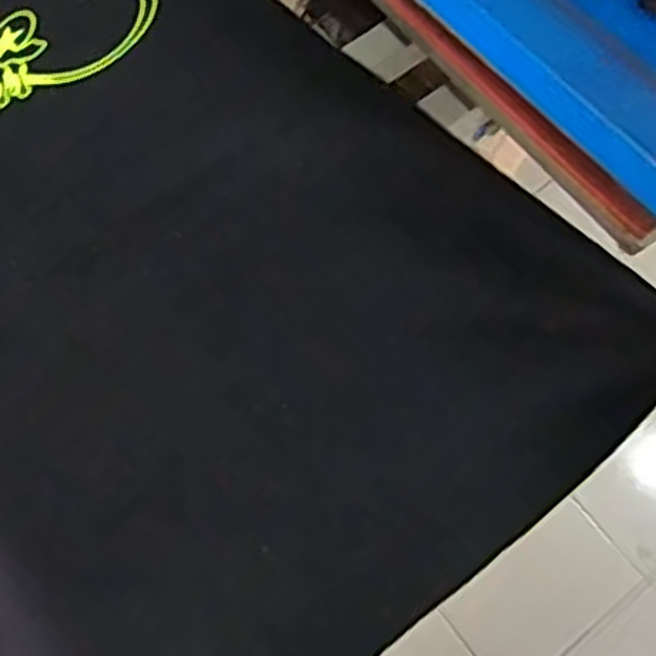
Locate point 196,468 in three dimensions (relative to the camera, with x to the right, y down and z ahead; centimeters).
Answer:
(-9.6, 9.7, 60.1)

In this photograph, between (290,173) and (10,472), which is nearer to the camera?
(10,472)

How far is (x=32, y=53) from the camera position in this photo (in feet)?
2.156

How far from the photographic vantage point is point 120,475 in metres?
0.585

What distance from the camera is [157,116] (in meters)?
0.648

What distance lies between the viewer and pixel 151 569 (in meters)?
0.573

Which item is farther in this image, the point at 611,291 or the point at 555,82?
the point at 611,291

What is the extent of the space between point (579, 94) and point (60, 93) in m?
0.391

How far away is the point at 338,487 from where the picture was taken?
0.614 metres

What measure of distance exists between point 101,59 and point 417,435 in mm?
387

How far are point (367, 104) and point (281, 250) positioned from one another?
0.514 ft

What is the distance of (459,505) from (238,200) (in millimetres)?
264

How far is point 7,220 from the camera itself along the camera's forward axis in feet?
2.003

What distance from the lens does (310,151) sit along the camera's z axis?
645 mm

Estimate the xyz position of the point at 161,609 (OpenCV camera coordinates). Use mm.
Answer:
(-113, 183, 568)

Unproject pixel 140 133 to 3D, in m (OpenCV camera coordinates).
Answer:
(-0.151, -0.156, 0.644)

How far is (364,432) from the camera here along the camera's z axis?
0.622 meters

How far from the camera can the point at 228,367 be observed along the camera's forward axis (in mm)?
621

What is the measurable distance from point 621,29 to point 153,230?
0.358 meters

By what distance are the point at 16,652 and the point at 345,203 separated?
380 millimetres
